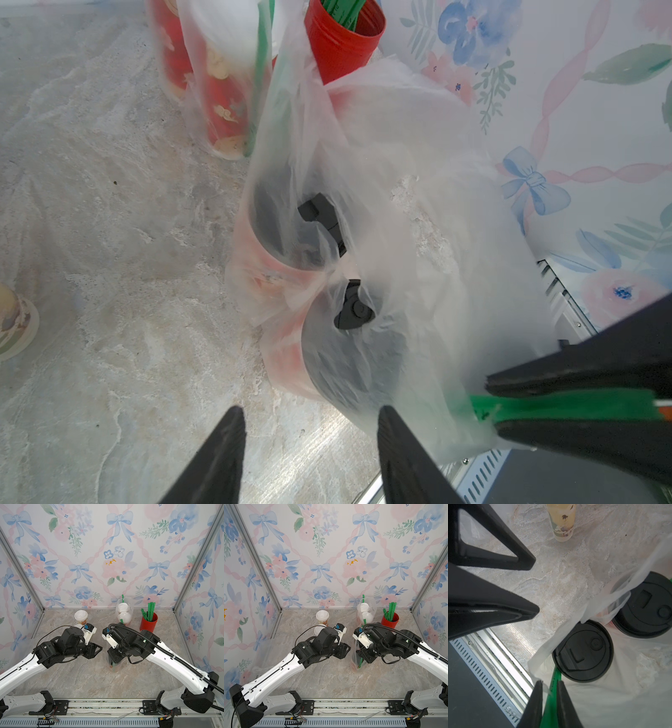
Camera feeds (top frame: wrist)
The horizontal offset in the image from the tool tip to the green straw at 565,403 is 9 centimetres right.
